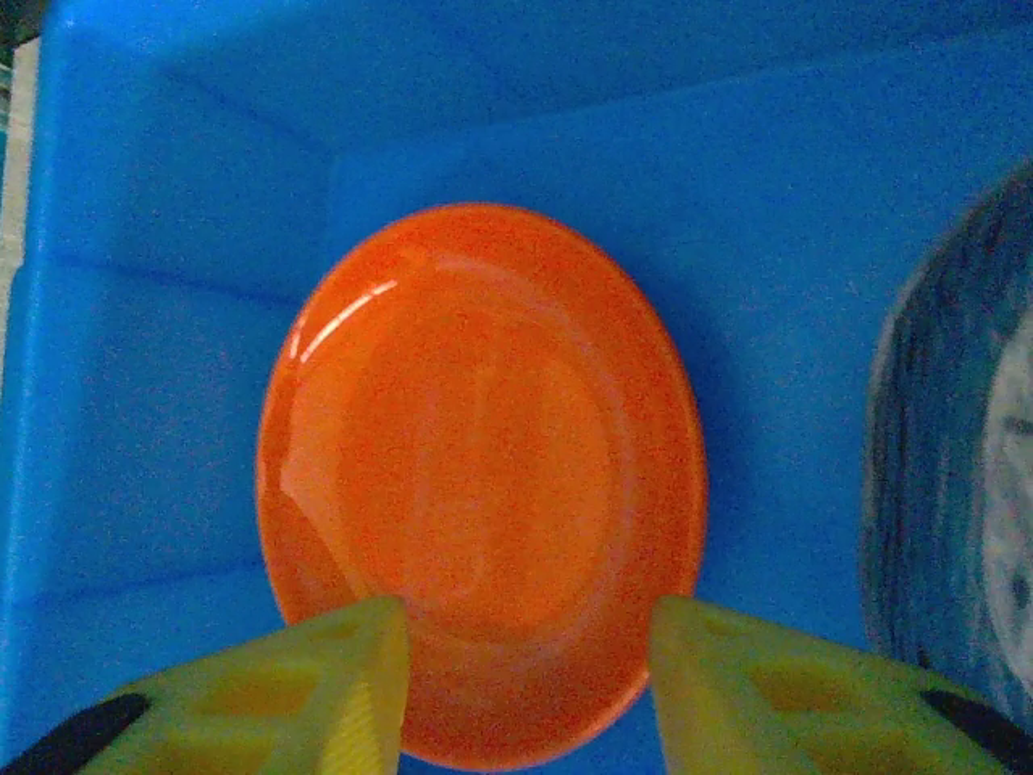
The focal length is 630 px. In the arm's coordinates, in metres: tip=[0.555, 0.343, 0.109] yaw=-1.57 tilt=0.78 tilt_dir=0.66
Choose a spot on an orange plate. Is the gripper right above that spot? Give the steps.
Orange plate: pixel (485, 469)
Spot straight below the gripper: (662, 574)
Error right in the picture ≈ -0.056 m
Error up in the picture ≈ 0.025 m
Picture right, in the arm's axes = (cos(yaw), sin(yaw)) = (cos(-1.57), sin(-1.57)) = (0.001, -1.000)
Picture up, in the arm's axes = (-sin(yaw), cos(yaw)) = (1.000, 0.001)
Move = error right × picture right + error up × picture up = -0.056 × (0.001, -1.000) + 0.025 × (1.000, 0.001) = (0.025, 0.056) m
Target = tip + move = (0.555, 0.343) + (0.025, 0.056) = (0.580, 0.399) m
Distance to move = √(0.025² + 0.056²) = 0.061 m
Lined up (within 0.02 m)? 0.061 ≥ 0.02, so no
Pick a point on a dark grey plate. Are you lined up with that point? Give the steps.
Dark grey plate: pixel (953, 483)
Spot straight below the gripper: (662, 574)
Error right in the picture ≈ 0.056 m
Error up in the picture ≈ 0.020 m
Picture right, in the arm's axes = (cos(yaw), sin(yaw)) = (cos(-1.57), sin(-1.57)) = (0.001, -1.000)
Picture up, in the arm's axes = (-sin(yaw), cos(yaw)) = (1.000, 0.001)
Move = error right × picture right + error up × picture up = 0.056 × (0.001, -1.000) + 0.020 × (1.000, 0.001) = (0.020, -0.056) m
Target = tip + move = (0.555, 0.343) + (0.020, -0.056) = (0.575, 0.287) m
Distance to move = √(0.020² + (-0.056)²) = 0.059 m
Lined up (within 0.02 m)? 0.059 ≥ 0.02, so no
